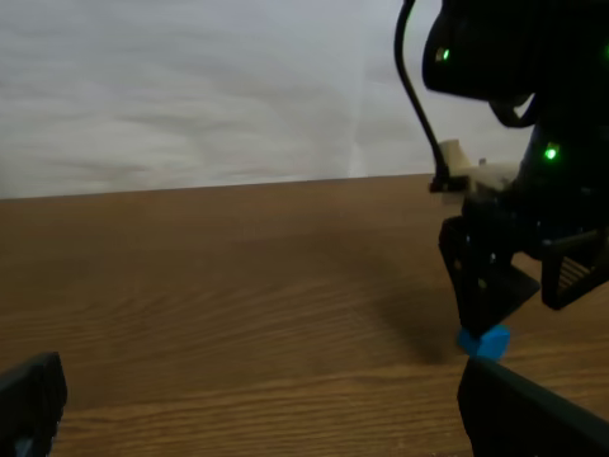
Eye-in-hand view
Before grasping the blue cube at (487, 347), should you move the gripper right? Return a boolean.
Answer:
true
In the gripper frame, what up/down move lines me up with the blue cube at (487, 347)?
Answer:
down by 15.6 centimeters
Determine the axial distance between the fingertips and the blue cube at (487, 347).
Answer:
19.1 centimeters
